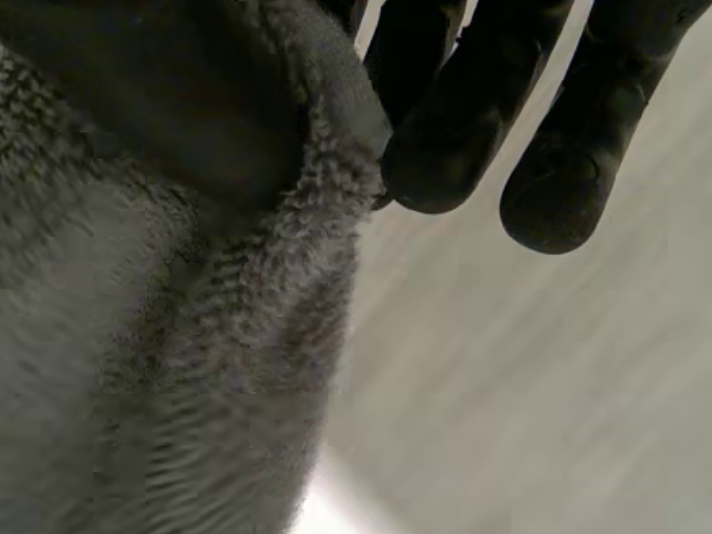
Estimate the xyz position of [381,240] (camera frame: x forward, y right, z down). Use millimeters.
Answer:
(603, 24, -24)

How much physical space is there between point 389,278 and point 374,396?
4.28 inches

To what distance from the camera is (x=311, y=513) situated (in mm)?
502

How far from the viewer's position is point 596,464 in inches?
20.27

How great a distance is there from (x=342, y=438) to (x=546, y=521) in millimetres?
190

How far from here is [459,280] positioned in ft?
1.874

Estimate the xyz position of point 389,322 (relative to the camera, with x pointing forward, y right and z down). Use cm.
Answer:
(59.4, 3.1, 5.1)

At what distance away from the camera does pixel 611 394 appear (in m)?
0.515

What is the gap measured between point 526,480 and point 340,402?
17.9cm

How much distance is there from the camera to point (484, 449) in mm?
551

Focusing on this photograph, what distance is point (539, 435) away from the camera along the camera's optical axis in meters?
0.534

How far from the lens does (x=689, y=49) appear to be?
513 millimetres

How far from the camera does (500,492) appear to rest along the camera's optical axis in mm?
542

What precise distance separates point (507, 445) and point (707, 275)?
20.9cm

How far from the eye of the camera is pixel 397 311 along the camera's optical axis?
592mm

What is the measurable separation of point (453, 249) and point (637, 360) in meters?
0.176

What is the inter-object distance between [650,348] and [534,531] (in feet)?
0.578

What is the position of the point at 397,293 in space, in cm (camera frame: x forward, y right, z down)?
(59.3, 3.8, 2.4)
